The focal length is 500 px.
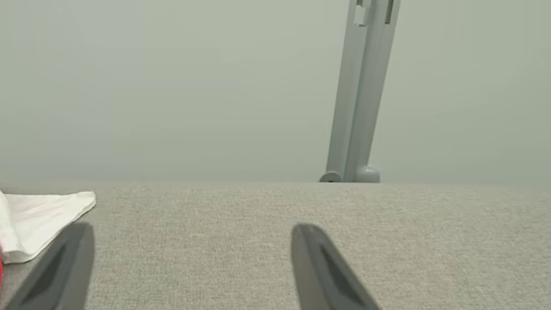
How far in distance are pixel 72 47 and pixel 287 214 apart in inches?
18.10

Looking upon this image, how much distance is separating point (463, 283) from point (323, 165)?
0.501 m

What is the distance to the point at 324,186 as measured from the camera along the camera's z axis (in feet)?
1.599

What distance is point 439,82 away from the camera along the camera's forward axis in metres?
0.819

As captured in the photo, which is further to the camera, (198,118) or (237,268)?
(198,118)

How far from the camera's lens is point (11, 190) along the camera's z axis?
16.90 inches

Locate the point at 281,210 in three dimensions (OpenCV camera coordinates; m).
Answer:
(0.005, 0.047, 0.419)

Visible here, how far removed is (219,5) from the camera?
0.712m

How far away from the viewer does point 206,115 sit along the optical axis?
767 mm

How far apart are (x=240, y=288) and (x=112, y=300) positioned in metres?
0.082

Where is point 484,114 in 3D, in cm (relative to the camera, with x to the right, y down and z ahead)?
(32.1, -6.0, 85.3)

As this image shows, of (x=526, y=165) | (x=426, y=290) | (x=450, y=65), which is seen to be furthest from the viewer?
(x=526, y=165)

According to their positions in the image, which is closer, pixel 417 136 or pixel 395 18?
pixel 395 18

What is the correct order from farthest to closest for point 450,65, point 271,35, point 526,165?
point 526,165, point 450,65, point 271,35

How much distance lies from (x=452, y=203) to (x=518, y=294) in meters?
0.139

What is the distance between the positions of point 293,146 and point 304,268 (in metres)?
0.718

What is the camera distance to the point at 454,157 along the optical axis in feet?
2.865

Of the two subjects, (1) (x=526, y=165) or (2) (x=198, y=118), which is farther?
(1) (x=526, y=165)

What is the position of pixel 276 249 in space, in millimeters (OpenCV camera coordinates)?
(1, 68, 354)

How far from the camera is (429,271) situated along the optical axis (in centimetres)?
34.9

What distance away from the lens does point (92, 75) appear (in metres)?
0.711

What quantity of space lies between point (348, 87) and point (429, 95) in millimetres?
128

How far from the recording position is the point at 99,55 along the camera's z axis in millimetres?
703
